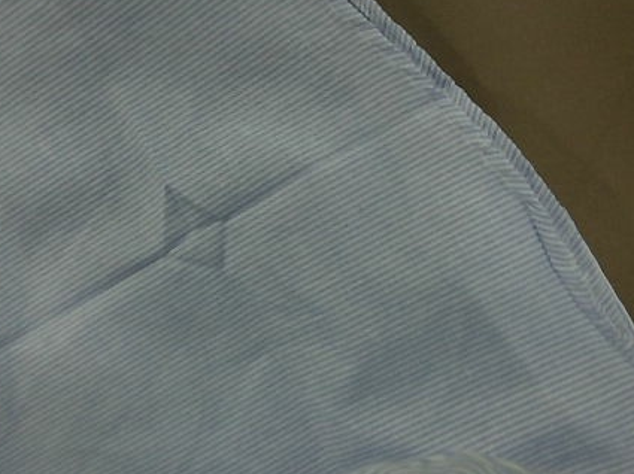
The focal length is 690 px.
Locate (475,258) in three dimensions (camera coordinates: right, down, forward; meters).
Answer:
(0.061, 0.008, 0.264)

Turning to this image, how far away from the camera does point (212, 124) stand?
280mm

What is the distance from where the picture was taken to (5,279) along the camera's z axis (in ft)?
1.02

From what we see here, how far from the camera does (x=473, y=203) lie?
261 millimetres

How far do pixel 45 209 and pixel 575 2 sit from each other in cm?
23.3

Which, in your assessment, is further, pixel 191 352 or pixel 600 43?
pixel 191 352

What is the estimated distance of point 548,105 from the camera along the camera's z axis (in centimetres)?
26.3

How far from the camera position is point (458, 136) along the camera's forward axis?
256mm

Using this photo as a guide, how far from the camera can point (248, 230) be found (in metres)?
0.28

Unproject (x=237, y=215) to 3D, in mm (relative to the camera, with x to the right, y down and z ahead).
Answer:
(-32, -9, 283)

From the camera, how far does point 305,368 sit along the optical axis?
0.928 ft

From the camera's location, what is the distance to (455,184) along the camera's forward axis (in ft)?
0.86

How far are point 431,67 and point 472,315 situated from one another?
0.10 meters

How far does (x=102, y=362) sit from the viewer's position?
0.30 m

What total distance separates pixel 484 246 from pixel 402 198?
36 millimetres

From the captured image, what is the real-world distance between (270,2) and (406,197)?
3.65 inches

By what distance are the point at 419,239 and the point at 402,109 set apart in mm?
51

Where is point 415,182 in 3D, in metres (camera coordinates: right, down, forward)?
(0.038, -0.021, 0.266)

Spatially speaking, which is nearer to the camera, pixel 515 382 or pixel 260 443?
pixel 515 382

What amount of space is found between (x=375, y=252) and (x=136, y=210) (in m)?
0.10

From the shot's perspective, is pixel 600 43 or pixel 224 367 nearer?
pixel 600 43
